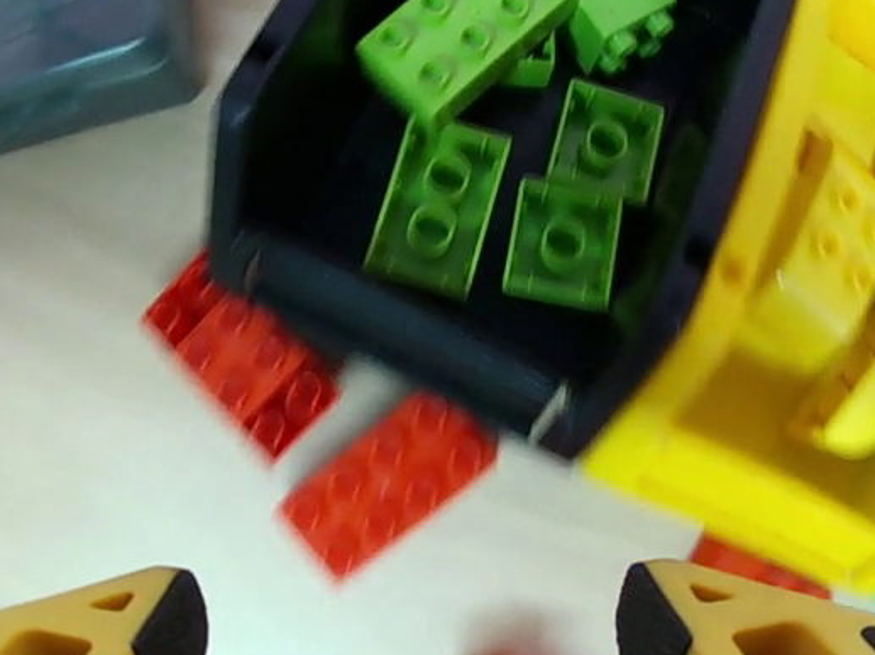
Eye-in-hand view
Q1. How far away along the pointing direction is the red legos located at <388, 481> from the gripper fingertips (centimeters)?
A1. 9.1cm

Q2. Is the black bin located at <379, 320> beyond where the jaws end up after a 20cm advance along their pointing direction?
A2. nope

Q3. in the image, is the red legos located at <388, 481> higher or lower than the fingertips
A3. higher

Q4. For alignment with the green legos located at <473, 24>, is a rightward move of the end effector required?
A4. yep

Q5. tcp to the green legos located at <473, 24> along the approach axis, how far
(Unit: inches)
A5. 5.7in

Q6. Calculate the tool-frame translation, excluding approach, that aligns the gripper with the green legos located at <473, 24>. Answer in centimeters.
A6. 1.9cm to the right / 5.2cm up

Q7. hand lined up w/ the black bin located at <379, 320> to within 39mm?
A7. yep

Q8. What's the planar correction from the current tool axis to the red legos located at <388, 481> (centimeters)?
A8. 0.6cm to the left / 6.8cm down

